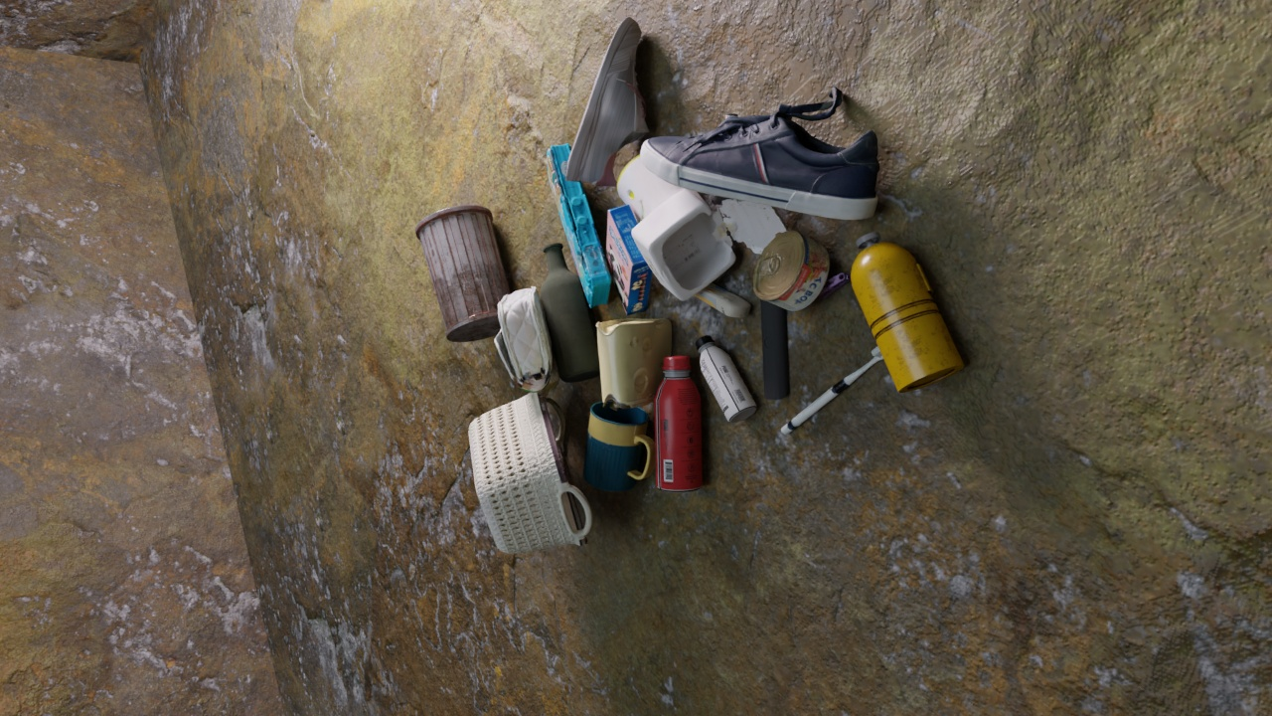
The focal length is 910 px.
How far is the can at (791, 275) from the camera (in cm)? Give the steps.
Edge pixels: (805, 236), (771, 304)
Actual span across the view ≈ 8.7 cm
Span in the image = √((805 - 771)² + (304 - 236)²) = 76 px
Depth = focal length · actual span / span in the image = 910 · 8.7 / 76 = 104.2 cm
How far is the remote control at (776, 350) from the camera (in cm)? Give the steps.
Edge pixels: (773, 304), (777, 399)
Actual span across the view ≈ 11.5 cm
Span in the image = √((777 - 773)² + (399 - 304)²) = 95 px
Depth = focal length · actual span / span in the image = 910 · 11.5 / 95 = 110.2 cm
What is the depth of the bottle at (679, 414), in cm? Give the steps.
Edge pixels: (677, 354), (679, 491)
Actual span across the view ≈ 18.0 cm
Span in the image = √((679 - 677)² + (491 - 354)²) = 137 px
Depth = focal length · actual span / span in the image = 910 · 18.0 / 137 = 119.6 cm
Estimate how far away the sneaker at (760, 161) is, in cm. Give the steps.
Edge pixels: (677, 186), (874, 133)
Actual span across the view ≈ 22.9 cm
Span in the image = √((874 - 677)² + (186 - 133)²) = 204 px
Depth = focal length · actual span / span in the image = 910 · 22.9 / 204 = 102.2 cm
